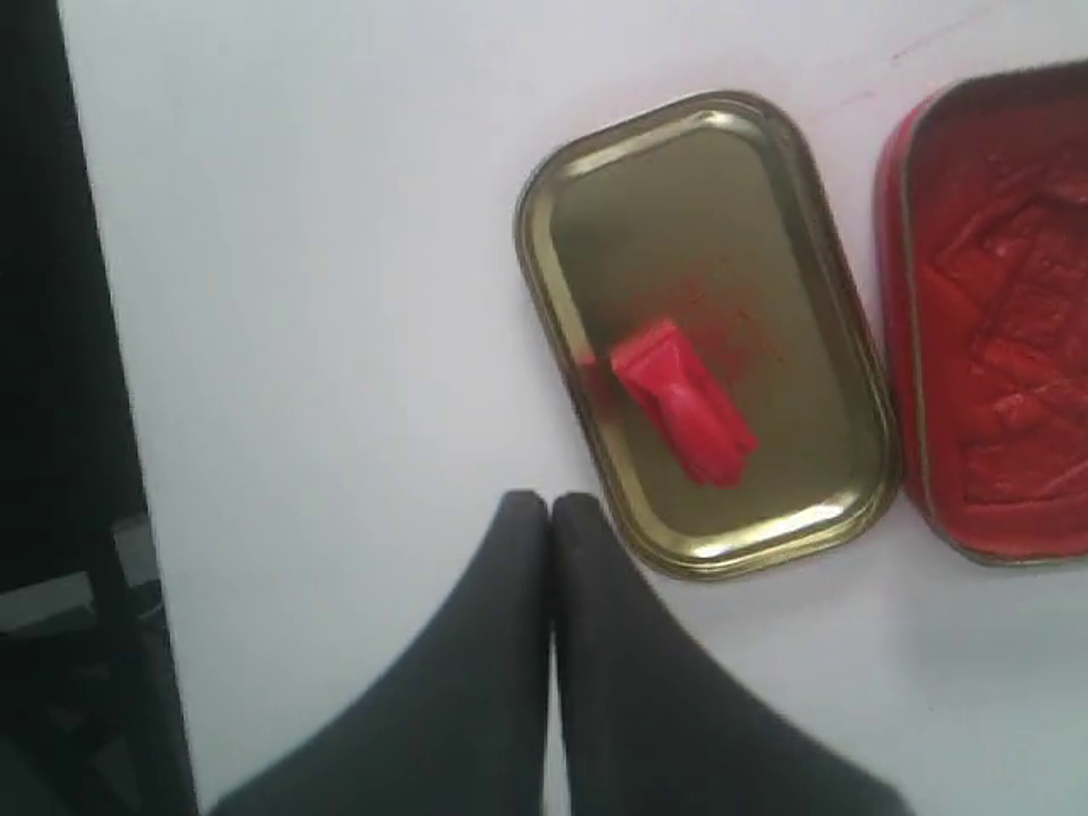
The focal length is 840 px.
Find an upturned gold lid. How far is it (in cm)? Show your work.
Pixel: (731, 204)
Opposite edges: (632, 119), (794, 560)
Apparent size = √((794 − 632)² + (560 − 119)²) = 470 px
Actual size ≈ 14.3 cm
Distance from the camera = focal length × actual size ÷ apparent size = 840 × 14.3 ÷ 470 = 25.6 cm
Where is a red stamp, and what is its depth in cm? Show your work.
Pixel: (684, 407)
Opposite edges: (635, 333), (739, 479)
Apparent size = √((739 − 635)² + (479 − 333)²) = 179 px
Actual size ≈ 5.4 cm
Distance from the camera = focal length × actual size ÷ apparent size = 840 × 5.4 ÷ 179 = 25.3 cm
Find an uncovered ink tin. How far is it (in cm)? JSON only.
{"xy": [1003, 340], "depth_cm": 24.7}
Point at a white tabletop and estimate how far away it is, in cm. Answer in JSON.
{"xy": [325, 274], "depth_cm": 26.3}
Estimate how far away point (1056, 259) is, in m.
0.245
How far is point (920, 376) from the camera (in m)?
0.245
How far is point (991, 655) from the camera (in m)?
0.265
